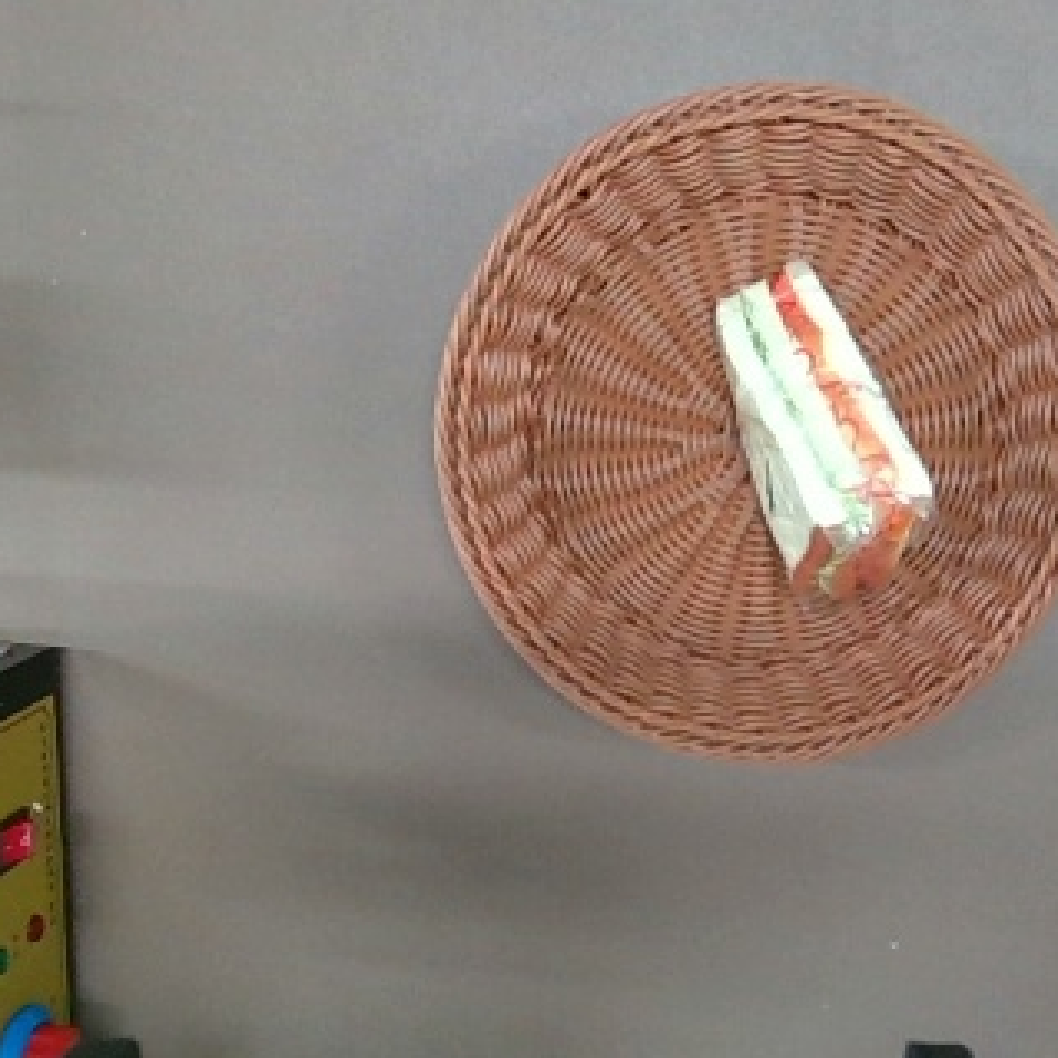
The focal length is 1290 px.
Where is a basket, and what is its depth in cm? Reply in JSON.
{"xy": [608, 535], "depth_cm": 61.9}
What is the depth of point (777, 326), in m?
0.554
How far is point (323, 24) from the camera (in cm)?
58.4
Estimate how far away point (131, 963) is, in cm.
70.1
